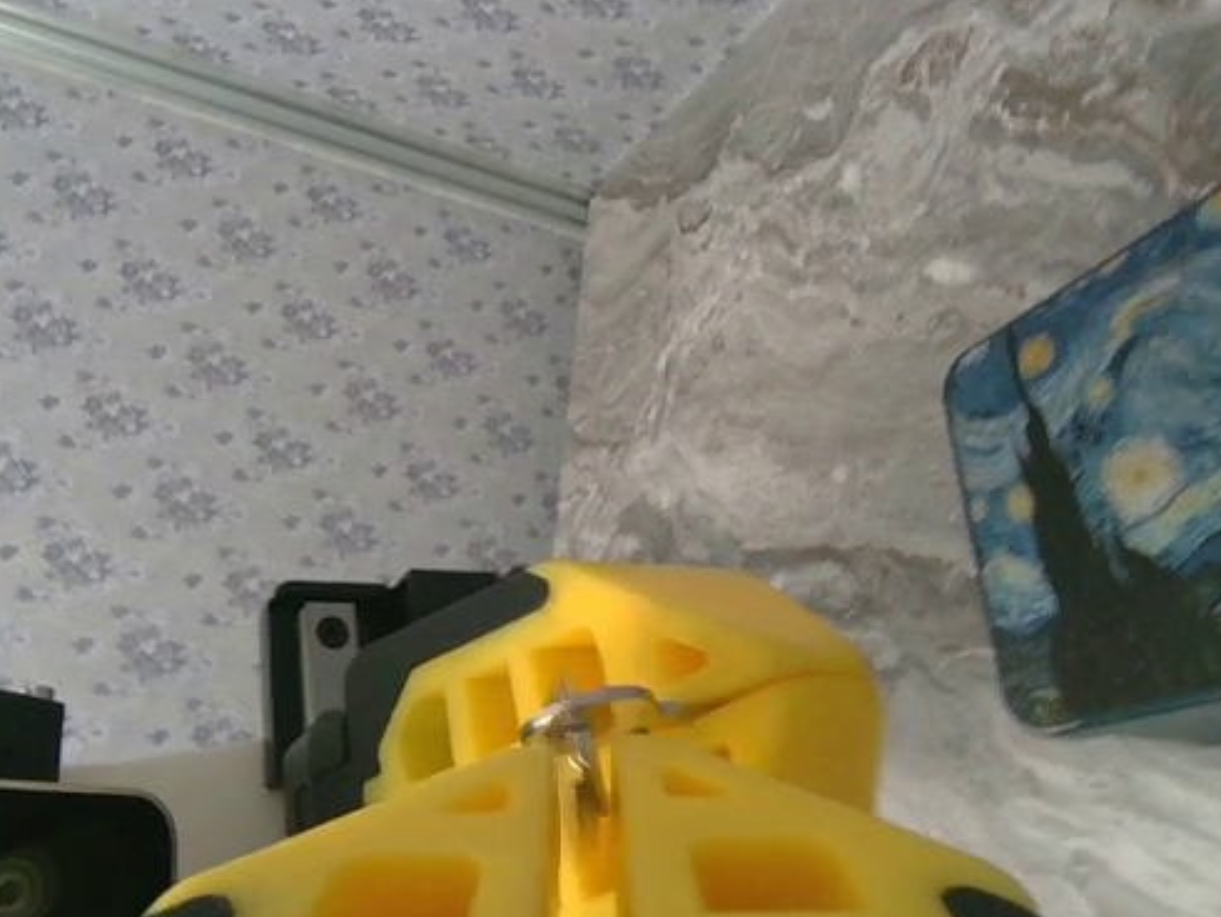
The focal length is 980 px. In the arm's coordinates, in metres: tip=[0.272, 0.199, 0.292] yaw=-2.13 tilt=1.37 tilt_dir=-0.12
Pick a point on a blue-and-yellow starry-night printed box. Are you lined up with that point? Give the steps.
Blue-and-yellow starry-night printed box: pixel (1159, 429)
Going straight down, the gripper lands: right of the picture
Gap right in the picture ≈ -0.038 m
Gap up in the picture ≈ 0.127 m
Picture right, in the arm's axes = (cos(yaw), sin(yaw)) = (cos(-2.13), sin(-2.13)) = (-0.531, -0.848)
Picture up, in the arm's axes = (-sin(yaw), cos(yaw)) = (0.848, -0.531)
Move = gap right · picture right + gap up · picture up = -0.038 · (-0.531, -0.848) + 0.127 · (0.848, -0.531) = (0.128, -0.035) m
Target = tip + move = (0.272, 0.199) + (0.128, -0.035) = (0.400, 0.164) m
Length of the move = √(0.128² + (-0.035)²) = 0.133 m
Lined up (within 0.02 m)? 0.133 ≥ 0.02, so no
